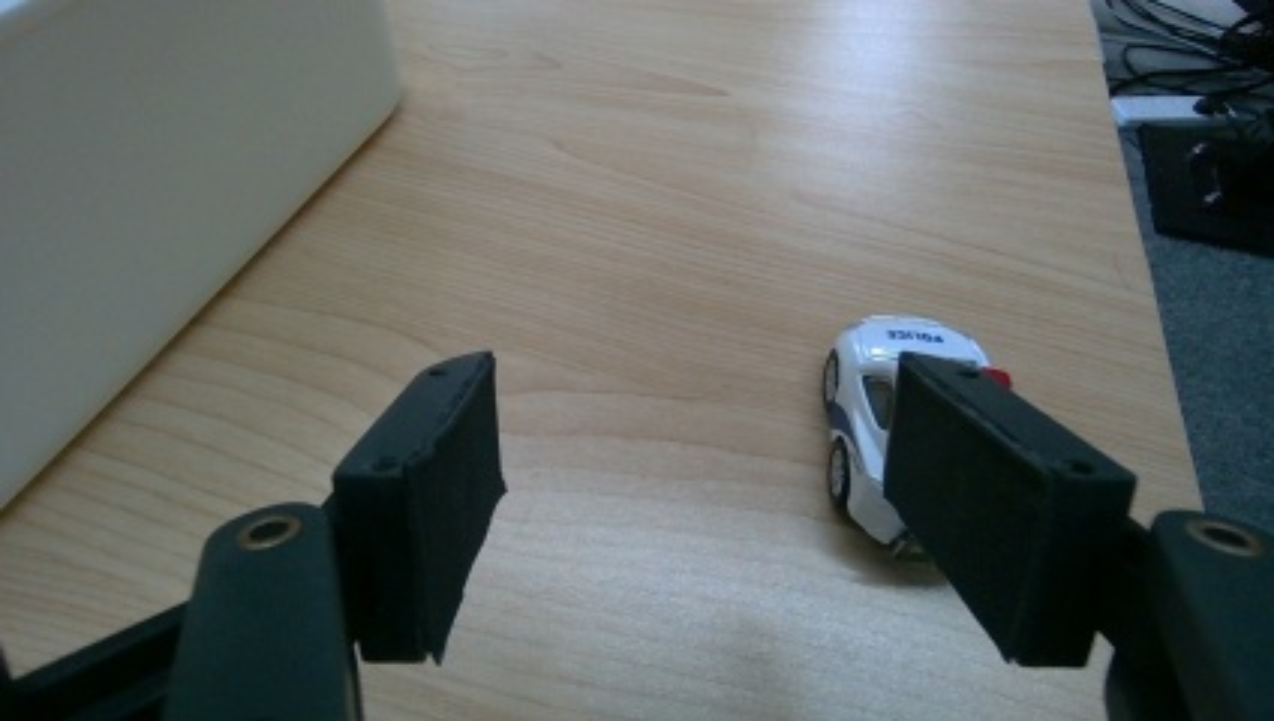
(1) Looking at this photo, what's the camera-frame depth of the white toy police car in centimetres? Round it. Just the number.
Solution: 16
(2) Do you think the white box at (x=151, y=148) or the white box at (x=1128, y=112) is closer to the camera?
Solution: white box at (x=151, y=148)
